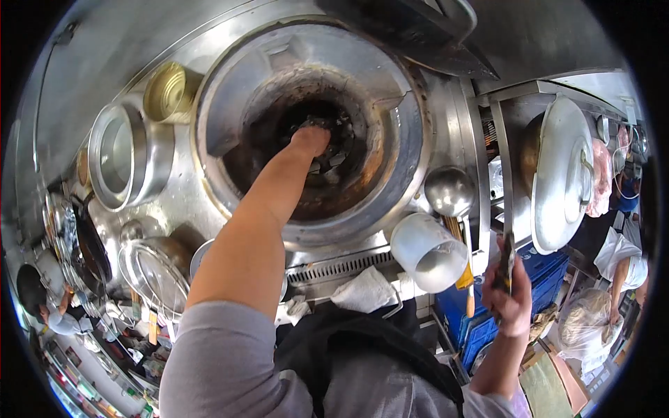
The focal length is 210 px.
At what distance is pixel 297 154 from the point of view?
365mm

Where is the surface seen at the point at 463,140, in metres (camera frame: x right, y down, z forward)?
(0.359, -0.191, 0.470)

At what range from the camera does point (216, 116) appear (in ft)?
1.14

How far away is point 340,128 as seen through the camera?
2.322ft

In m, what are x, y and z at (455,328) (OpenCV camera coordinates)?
(0.826, 0.772, 1.074)

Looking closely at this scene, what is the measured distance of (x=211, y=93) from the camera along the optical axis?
321mm

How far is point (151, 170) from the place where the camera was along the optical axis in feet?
1.40

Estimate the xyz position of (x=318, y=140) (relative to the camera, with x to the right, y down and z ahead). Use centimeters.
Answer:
(-2.5, -15.6, 45.0)

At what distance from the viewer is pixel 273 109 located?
576 millimetres

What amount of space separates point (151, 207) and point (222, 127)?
46.1 cm

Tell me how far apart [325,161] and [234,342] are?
2.067 feet

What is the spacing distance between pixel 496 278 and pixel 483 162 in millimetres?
344

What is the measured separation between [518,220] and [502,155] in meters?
0.18

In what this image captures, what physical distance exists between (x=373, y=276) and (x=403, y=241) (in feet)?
0.43

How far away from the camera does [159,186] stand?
496 millimetres

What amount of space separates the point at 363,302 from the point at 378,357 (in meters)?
0.28

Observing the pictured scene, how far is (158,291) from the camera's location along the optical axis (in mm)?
488

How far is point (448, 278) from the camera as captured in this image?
45.1 cm
